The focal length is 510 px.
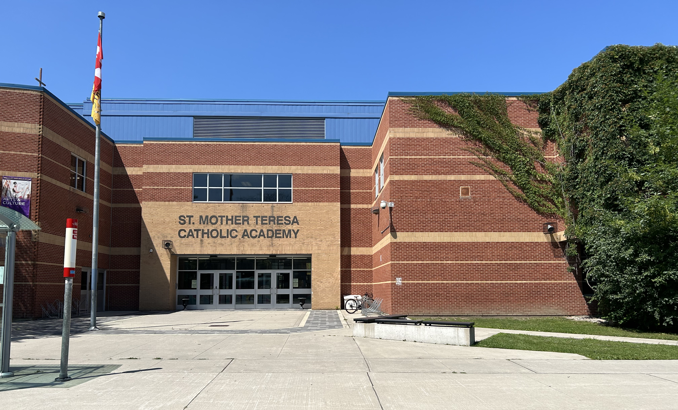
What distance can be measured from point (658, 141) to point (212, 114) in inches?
1226

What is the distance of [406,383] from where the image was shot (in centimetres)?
811

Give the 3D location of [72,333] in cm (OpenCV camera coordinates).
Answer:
(-824, 399, 1568)

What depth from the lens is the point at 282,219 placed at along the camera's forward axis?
27.0m

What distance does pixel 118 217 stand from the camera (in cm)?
2761

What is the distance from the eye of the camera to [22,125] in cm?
2062

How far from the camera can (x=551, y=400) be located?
7.02 meters

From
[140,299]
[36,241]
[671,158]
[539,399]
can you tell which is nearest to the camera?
[539,399]

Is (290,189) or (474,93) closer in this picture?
(474,93)

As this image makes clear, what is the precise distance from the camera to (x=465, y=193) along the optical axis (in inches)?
822

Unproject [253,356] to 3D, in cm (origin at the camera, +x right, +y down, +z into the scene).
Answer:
(-183, 324, 1084)

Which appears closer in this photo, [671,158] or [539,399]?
[539,399]

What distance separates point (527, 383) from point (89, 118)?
40.5m

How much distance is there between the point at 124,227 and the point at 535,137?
21302 mm

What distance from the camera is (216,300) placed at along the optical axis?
2733 cm

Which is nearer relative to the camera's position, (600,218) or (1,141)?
(600,218)

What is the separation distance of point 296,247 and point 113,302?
403 inches

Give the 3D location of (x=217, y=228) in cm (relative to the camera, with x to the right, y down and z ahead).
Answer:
(-641, 124, 2678)

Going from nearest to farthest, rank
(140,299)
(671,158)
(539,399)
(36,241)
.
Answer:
1. (539,399)
2. (671,158)
3. (36,241)
4. (140,299)

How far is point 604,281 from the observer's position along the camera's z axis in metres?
16.7

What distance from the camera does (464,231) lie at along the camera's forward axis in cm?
2064

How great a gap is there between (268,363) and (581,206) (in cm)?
1363

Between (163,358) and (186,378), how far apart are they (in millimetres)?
2446
